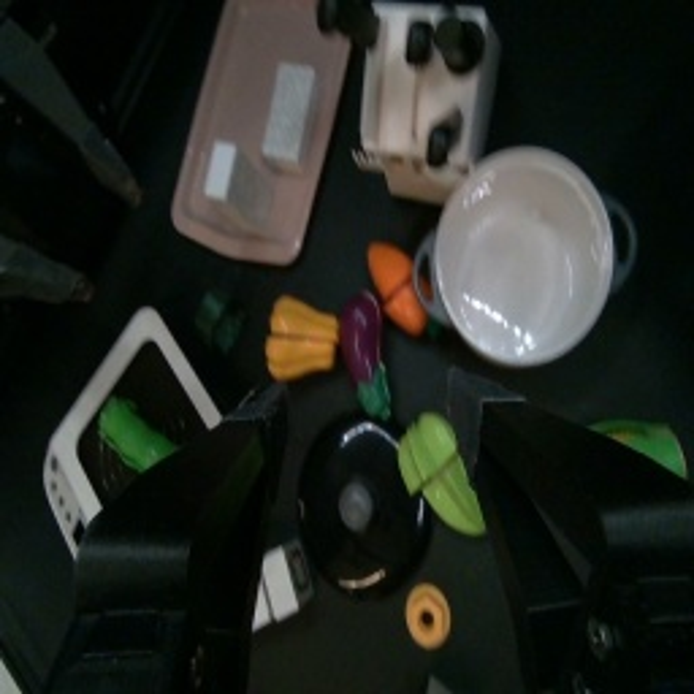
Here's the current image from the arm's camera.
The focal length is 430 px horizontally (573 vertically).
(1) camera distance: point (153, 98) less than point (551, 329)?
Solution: no
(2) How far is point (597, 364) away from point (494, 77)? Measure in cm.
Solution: 19.3 centimetres
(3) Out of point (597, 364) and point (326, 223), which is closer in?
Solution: point (597, 364)
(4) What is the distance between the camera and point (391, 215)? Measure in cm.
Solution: 38.7 centimetres
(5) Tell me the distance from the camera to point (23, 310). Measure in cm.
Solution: 47.1 centimetres
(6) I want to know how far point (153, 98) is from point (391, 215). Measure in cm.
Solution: 30.7 centimetres
